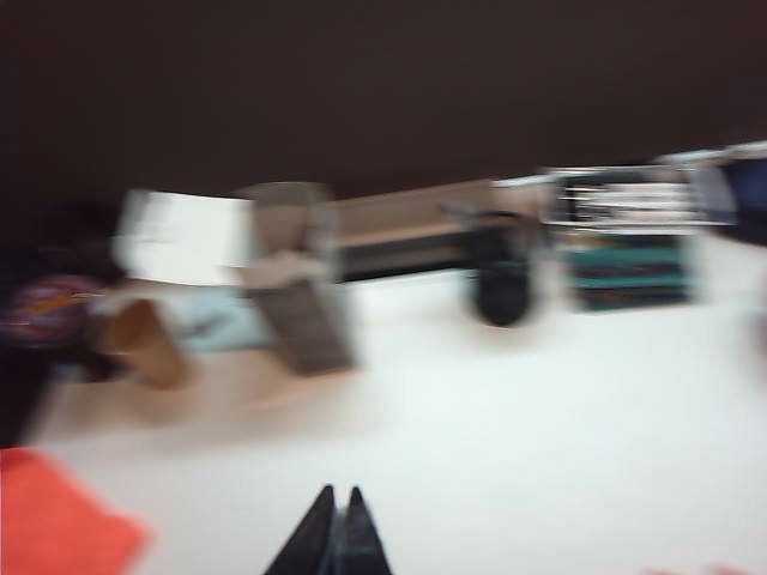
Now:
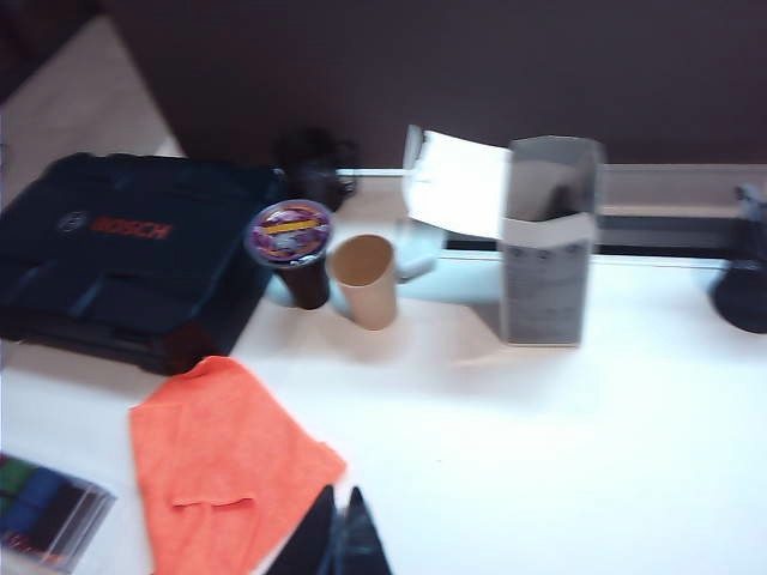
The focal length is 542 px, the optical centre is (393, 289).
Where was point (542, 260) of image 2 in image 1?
[288, 298]
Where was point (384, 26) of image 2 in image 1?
[128, 100]
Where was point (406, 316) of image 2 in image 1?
[206, 370]
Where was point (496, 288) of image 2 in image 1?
hidden
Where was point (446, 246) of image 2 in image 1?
[244, 293]
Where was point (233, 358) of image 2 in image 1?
[28, 449]
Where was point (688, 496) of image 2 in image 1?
[453, 484]
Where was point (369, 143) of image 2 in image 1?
hidden
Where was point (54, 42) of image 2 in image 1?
out of view
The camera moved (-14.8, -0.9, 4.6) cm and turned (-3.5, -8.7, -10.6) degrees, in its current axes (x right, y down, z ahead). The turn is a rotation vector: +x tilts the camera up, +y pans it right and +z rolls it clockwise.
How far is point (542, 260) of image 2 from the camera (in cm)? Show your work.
Match in image 1: (288, 298)
Lens distortion: small
With the camera's turn undone = (288, 298) rotated by (3.5, 8.7, 10.6) degrees = (374, 253)
Shift in x = 374 - 542 = -168 px
Pixels from centre = 374 - 393 = -19 px
Depth = (focal length * move right - pixels from centre * move ahead) / shift = (542 * (-14.8) - (-19) * 4.6) / (-168) = (-8021.6 - (-87.4)) / (-168) = -7934.2 / (-168) = 47.2 cm
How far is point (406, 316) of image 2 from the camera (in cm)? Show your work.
Match in image 1: (206, 370)
Lens distortion: small
With the camera's turn undone = (206, 370) rotated by (3.5, 8.7, 10.6) degrees = (286, 307)
Shift in x = 286 - 406 = -120 px
Pixels from centre = 286 - 393 = -107 px
Depth = (focal length * move right - pixels from centre * move ahead) / shift = (542 * (-14.8) - (-107) * 4.6) / (-120) = (-8021.6 - (-492.2)) / (-120) = -7529.4 / (-120) = 62.7 cm
